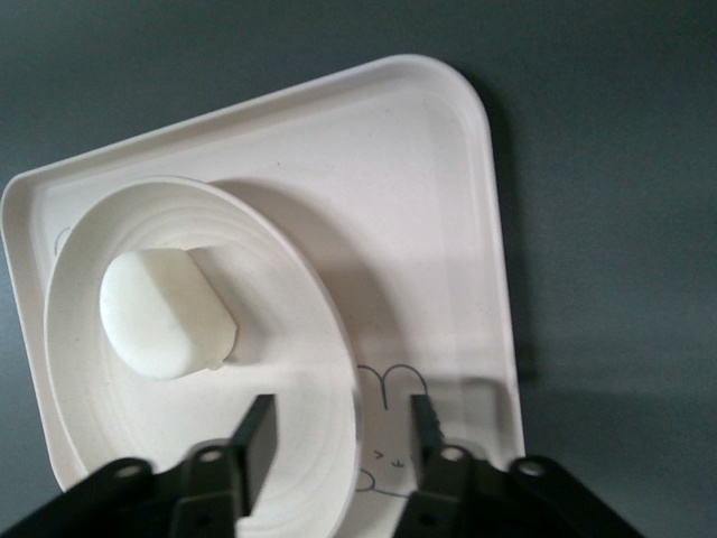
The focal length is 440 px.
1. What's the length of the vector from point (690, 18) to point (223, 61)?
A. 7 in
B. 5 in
A. 7 in
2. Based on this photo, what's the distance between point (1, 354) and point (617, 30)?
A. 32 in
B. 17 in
B. 17 in
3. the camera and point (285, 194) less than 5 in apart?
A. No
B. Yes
A. No
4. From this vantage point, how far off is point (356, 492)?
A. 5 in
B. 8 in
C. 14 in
B. 8 in
